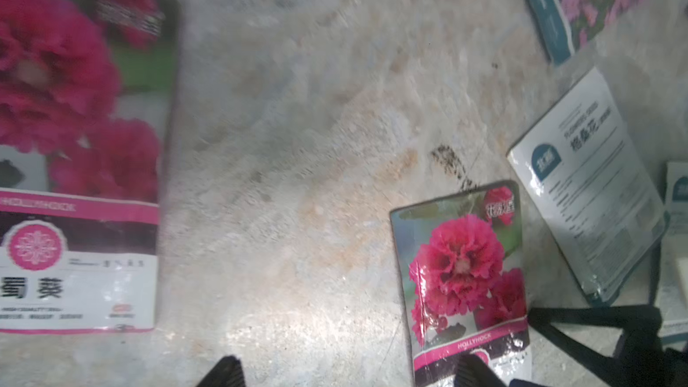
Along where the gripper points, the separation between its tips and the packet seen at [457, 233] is 0.125 meters.
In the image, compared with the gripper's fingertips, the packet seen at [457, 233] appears higher.
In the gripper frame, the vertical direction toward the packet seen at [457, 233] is down.
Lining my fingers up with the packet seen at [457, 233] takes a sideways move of 0.082 meters right.
